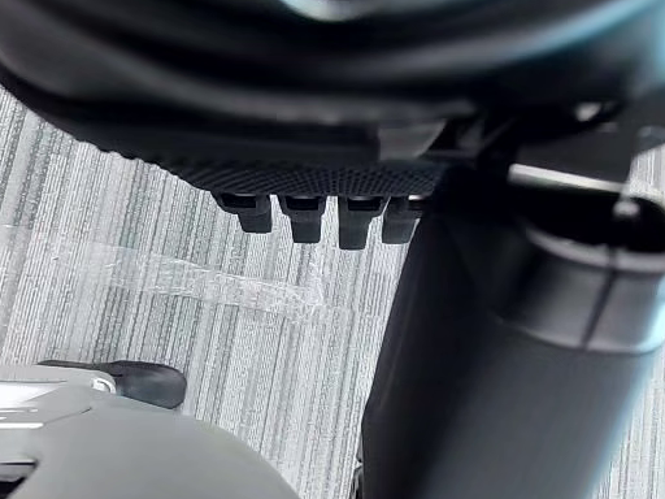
less depth (the spot at (292, 285) vs the spot at (264, 138)): The spot at (264, 138)
the spot at (170, 161) depth from viewpoint: 64 millimetres
distance from camera to the spot at (24, 455): 96 millimetres
spatial distance the spot at (264, 138) to the spot at (170, 161): 21 millimetres
the spot at (347, 443) depth: 617 millimetres
the spot at (499, 471) vs the spot at (211, 181) closest: The spot at (499, 471)
Euclidean the spot at (499, 471)–the spot at (24, 455): 117 millimetres
